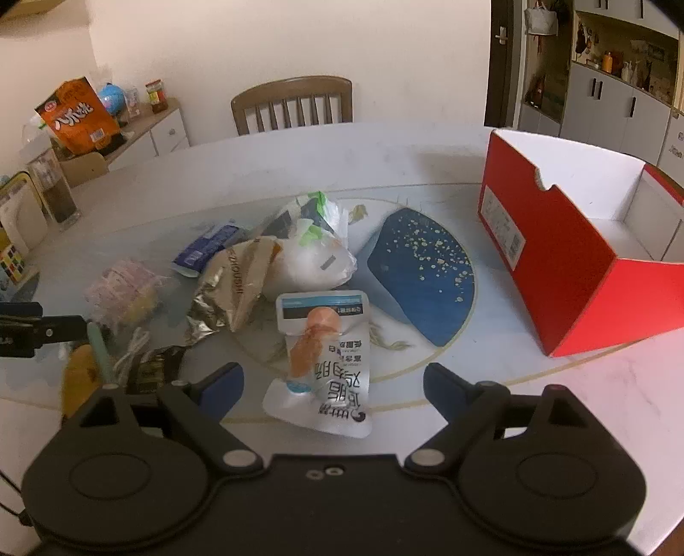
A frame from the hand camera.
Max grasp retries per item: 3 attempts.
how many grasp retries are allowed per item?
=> Up to 3 attempts are allowed per item.
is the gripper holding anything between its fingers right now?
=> No, the fingers are open and nothing is gripped.
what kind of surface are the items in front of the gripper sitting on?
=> They're on a light-colored tabletop with a blue decorative pattern in the middle.
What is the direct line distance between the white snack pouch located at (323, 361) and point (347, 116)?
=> 45.1 in
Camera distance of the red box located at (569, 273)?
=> 7.2 in
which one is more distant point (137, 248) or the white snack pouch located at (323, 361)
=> Point (137, 248)
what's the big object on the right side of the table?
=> It's an open red cardboard box with a white interior.
